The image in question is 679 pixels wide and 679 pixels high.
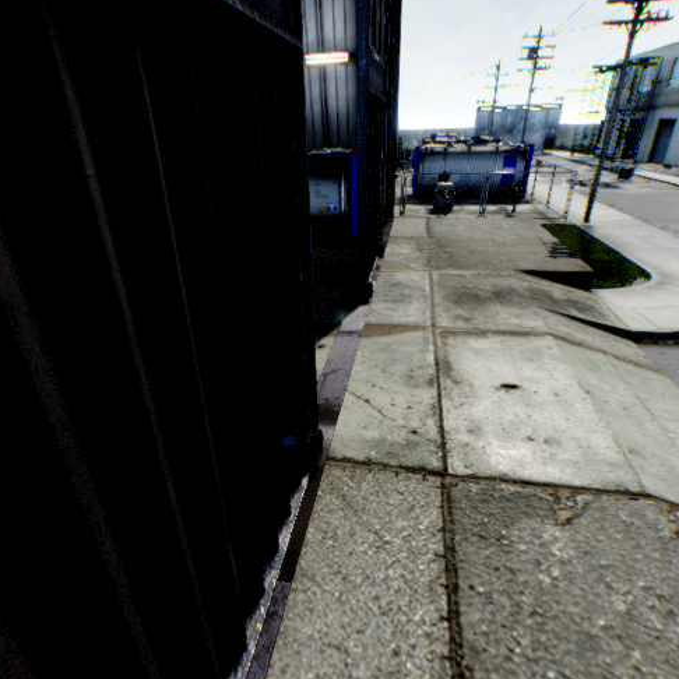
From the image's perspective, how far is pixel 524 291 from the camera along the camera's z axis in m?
11.5

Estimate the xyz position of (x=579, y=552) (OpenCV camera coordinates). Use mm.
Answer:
(2369, 2121, 4381)

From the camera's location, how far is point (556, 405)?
677 cm

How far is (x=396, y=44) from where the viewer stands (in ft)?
55.4

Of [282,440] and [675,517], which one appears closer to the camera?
[282,440]

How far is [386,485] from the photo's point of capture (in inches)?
206

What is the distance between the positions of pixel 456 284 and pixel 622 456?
23.1ft

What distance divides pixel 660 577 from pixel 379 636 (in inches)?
107

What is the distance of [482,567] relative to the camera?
4.21 m

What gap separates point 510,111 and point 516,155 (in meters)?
48.5

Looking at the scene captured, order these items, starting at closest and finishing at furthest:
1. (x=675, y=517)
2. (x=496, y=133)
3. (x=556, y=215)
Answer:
(x=675, y=517) < (x=556, y=215) < (x=496, y=133)

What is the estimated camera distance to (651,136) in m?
47.2

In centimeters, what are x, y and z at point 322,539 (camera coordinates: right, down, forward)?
(-18, 210, 451)

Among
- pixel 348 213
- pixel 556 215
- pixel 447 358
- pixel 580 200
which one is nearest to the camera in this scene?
pixel 447 358

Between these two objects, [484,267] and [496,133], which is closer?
[484,267]

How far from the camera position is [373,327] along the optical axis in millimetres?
9555

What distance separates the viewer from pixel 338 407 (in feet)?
21.9

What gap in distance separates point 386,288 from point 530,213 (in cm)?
1593

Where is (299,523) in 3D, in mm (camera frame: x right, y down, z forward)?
(-426, 1980, 4645)

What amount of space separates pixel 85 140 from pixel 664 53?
60.8 meters

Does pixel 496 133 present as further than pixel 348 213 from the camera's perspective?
Yes

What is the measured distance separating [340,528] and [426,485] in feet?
4.00

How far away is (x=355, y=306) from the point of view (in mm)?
10565
